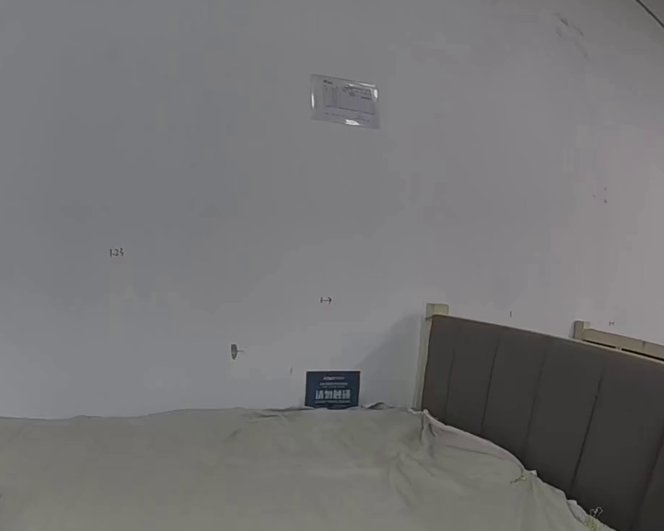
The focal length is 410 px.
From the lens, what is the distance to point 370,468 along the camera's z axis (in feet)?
2.47

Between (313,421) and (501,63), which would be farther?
(501,63)

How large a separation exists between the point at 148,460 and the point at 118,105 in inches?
38.77

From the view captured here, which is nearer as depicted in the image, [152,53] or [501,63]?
[152,53]

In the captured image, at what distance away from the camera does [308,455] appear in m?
0.80

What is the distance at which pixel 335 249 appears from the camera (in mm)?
1260

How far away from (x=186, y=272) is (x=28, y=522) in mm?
788

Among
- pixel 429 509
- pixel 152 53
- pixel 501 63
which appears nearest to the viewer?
pixel 429 509

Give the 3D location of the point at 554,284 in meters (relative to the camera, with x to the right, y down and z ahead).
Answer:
(0.918, 0.024, 1.588)

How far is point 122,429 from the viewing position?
84.6cm

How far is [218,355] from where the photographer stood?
1.12 metres

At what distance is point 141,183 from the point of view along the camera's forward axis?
1.08 m

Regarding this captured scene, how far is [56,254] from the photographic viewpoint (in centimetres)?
98.0

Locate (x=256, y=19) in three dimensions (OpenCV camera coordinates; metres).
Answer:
(-0.186, -0.813, 1.217)

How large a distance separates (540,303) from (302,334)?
991 mm

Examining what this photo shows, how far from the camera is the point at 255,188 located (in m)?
1.19

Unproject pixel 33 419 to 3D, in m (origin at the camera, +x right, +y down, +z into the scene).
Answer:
(-0.793, 0.381, 0.843)

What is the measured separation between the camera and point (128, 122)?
1.07 meters

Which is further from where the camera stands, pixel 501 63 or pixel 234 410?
pixel 501 63

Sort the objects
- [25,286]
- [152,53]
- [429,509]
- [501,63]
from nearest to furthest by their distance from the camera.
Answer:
[429,509], [25,286], [152,53], [501,63]

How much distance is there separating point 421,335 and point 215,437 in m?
0.72

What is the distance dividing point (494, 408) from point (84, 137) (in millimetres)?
1287

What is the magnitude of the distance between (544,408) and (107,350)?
109.8 centimetres
